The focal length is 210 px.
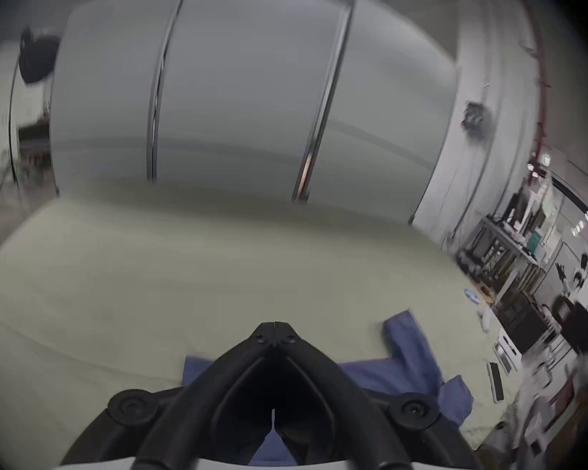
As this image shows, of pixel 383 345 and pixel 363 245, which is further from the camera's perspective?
pixel 363 245

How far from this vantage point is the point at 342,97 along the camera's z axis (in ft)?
3.69

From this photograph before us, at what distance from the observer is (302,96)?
3.569 feet

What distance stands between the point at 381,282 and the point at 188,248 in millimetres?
601

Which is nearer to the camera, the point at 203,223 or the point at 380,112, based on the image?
the point at 203,223

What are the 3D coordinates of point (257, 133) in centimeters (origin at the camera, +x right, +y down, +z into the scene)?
(-21.6, -63.4, 116.2)

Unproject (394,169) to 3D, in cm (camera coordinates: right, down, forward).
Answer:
(81.5, -52.3, 147.5)

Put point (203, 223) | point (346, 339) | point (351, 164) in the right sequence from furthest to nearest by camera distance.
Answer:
point (351, 164), point (203, 223), point (346, 339)

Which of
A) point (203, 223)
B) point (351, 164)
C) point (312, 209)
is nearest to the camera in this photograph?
point (203, 223)

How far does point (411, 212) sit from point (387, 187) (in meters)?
0.45

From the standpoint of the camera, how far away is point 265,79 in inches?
38.87

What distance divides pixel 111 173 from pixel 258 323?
4.857 feet

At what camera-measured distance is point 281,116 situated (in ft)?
3.72

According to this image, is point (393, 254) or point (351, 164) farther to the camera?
point (351, 164)

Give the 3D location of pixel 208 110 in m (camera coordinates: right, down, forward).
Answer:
(-0.495, -0.754, 1.010)

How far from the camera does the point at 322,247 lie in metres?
0.71

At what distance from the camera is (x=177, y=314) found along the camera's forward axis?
1.101ft

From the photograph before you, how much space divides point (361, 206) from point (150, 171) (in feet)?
5.22

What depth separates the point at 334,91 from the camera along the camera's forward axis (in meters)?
1.09

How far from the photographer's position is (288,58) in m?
0.94

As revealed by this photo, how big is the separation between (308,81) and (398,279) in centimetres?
119.9

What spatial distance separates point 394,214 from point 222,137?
153.9cm

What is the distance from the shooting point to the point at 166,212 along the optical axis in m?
0.63
